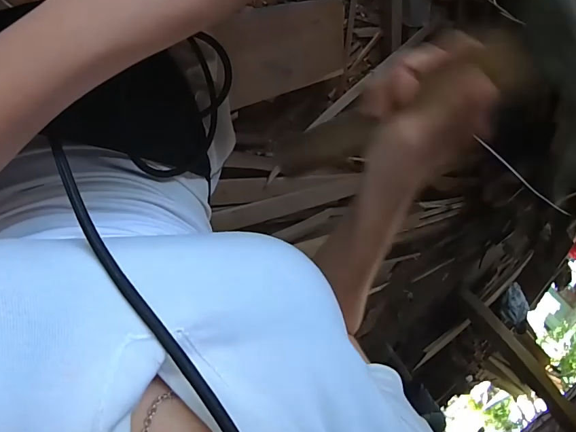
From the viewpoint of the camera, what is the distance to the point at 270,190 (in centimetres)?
133.0

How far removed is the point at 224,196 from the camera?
1.291 meters

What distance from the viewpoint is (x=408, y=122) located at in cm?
21.9

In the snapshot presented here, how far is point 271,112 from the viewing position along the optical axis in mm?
1177

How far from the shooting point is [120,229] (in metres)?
0.237

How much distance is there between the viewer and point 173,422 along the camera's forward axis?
0.151 meters

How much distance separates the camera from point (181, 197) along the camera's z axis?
31.0cm

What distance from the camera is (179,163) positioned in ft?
1.042
